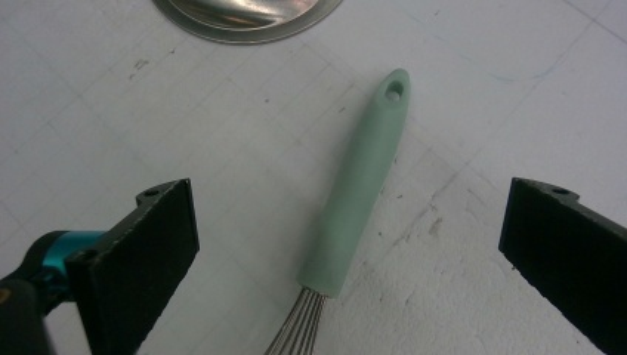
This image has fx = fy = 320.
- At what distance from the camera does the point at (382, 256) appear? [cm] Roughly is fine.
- 17 cm
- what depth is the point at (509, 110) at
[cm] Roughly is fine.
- 18 cm
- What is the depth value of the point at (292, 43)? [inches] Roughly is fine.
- 8 in
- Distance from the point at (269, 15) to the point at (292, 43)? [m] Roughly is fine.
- 0.02 m
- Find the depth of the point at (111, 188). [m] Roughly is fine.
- 0.18 m
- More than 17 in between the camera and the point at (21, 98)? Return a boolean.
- false
